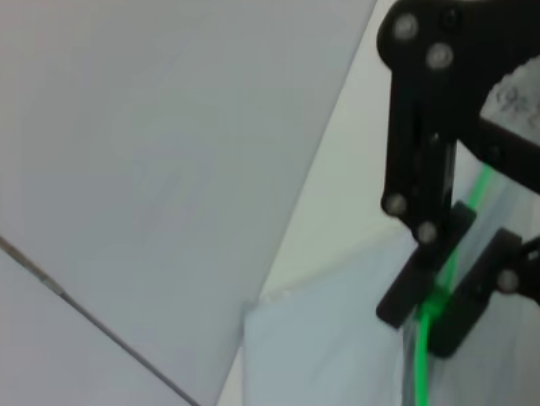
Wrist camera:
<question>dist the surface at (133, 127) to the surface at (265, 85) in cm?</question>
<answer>About 12.4 centimeters</answer>
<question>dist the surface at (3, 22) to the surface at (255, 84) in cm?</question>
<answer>About 18.6 centimeters</answer>
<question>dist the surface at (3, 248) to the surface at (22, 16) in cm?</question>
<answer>About 11.1 centimeters</answer>
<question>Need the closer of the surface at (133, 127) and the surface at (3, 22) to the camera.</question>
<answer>The surface at (3, 22)</answer>
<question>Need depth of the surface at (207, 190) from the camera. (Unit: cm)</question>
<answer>About 47.7 centimeters</answer>
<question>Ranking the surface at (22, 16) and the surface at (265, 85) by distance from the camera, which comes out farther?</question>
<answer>The surface at (265, 85)</answer>
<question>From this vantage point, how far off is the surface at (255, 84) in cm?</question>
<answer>About 52.5 centimeters</answer>
